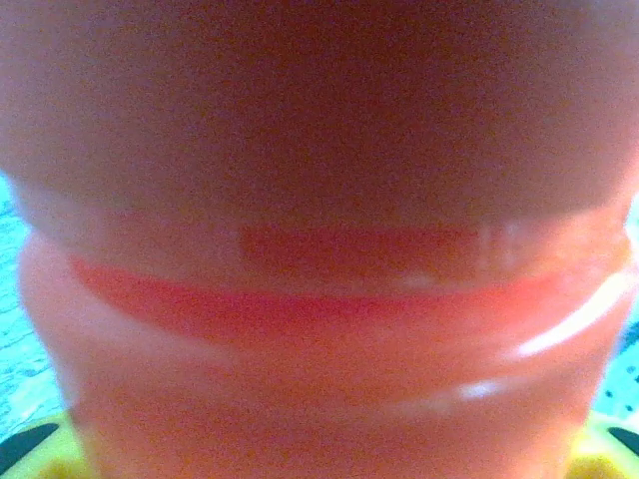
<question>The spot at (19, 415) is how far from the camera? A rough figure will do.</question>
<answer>From the lens, the spot at (19, 415) is about 14 in away.</answer>
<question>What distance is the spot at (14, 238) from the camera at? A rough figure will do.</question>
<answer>From where the picture was taken, the spot at (14, 238) is about 21 in away.</answer>
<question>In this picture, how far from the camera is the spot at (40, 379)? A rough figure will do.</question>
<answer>From the lens, the spot at (40, 379) is about 15 in away.</answer>
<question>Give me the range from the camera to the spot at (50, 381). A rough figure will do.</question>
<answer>In camera coordinates, the spot at (50, 381) has a depth of 15 in.</answer>
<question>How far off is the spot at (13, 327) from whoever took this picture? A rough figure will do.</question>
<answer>In camera coordinates, the spot at (13, 327) has a depth of 17 in.</answer>
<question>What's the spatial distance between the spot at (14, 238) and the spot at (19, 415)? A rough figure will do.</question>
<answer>The vector from the spot at (14, 238) to the spot at (19, 415) has a length of 11 in.</answer>
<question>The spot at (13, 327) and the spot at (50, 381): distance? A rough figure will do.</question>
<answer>The spot at (50, 381) lies at a distance from the spot at (13, 327) of about 3 in.</answer>
